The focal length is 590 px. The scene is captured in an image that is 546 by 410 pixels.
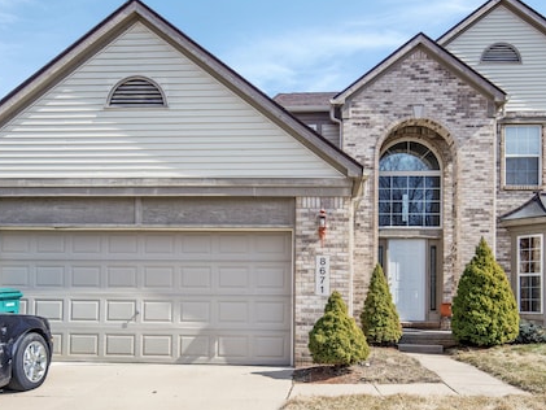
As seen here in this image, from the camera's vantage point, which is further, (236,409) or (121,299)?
(121,299)

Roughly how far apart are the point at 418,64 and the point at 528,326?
264 inches

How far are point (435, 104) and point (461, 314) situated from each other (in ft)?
17.0

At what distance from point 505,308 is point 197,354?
6.70m

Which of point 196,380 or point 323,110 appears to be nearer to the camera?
point 196,380

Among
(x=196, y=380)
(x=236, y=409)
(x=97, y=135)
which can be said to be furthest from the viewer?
(x=97, y=135)

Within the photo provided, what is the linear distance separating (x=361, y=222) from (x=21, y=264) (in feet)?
25.1

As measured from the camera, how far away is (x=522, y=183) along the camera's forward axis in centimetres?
1536

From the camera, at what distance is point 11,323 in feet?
25.8

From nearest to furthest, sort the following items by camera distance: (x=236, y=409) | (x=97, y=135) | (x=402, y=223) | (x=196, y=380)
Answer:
(x=236, y=409) < (x=196, y=380) < (x=97, y=135) < (x=402, y=223)

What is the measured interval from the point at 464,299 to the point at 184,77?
293 inches

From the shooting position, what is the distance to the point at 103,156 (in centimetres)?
1035

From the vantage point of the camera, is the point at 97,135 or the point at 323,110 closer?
the point at 97,135

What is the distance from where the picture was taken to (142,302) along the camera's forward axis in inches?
404

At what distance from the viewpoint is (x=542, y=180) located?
15.2m

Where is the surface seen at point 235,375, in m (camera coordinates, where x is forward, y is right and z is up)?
(9.21, -0.58, -2.64)

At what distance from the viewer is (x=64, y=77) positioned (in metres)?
10.6

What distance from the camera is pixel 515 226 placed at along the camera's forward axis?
1470 centimetres

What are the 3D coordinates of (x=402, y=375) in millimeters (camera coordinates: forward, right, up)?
(9085, 2000, -2625)

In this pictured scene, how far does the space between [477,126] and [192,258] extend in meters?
8.12

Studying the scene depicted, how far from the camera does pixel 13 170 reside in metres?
10.5

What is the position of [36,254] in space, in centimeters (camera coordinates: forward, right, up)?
(1056, -414, -88)

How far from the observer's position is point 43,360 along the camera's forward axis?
849cm
